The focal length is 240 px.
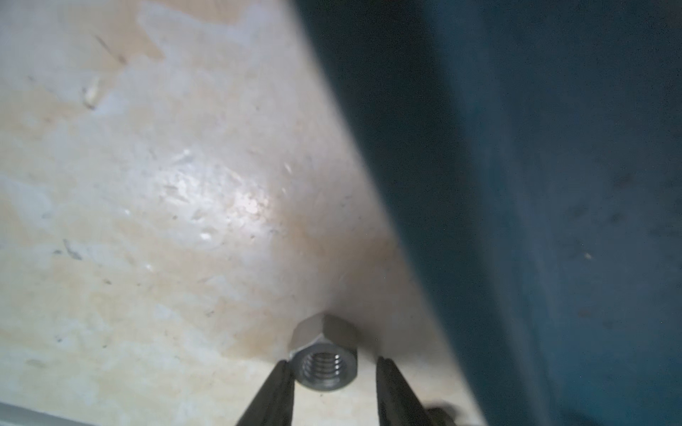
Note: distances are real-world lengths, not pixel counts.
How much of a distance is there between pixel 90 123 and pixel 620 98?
0.137 meters

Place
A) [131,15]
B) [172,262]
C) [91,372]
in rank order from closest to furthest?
[131,15] < [172,262] < [91,372]

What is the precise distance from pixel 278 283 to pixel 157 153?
0.168 feet

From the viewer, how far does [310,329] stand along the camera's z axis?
0.086 meters

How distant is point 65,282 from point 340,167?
104 mm

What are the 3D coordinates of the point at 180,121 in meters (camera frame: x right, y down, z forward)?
(-0.041, -0.025, 0.063)

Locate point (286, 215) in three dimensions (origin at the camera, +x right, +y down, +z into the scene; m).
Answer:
(-0.015, -0.003, 0.074)

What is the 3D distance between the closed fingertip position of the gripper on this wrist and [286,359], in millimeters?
22

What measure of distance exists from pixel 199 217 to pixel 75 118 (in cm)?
3.7

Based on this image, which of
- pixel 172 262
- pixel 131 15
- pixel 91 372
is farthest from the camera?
pixel 91 372

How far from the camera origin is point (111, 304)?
0.088m

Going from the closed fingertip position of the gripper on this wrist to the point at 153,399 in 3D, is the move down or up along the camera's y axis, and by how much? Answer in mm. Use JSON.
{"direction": "down", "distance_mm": 26}

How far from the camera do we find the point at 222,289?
0.280ft

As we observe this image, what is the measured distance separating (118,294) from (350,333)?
3.36 inches

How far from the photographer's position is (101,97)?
0.198 ft

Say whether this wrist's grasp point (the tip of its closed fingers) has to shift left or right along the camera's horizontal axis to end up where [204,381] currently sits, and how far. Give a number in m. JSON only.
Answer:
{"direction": "left", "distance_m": 0.060}

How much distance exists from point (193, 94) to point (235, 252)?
44mm

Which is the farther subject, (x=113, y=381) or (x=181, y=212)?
(x=113, y=381)

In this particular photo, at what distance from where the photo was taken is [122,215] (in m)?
0.074

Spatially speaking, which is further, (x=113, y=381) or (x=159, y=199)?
(x=113, y=381)

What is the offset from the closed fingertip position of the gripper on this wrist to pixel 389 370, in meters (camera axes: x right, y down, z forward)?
(0.018, -0.004, -0.012)

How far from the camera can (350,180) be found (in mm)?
69

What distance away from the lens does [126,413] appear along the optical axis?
117mm

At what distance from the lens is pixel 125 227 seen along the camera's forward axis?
0.247 ft

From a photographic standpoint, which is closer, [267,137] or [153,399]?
[267,137]

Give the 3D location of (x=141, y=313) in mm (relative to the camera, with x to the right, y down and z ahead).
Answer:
(-74, 31, 90)

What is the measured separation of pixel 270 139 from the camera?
64 millimetres
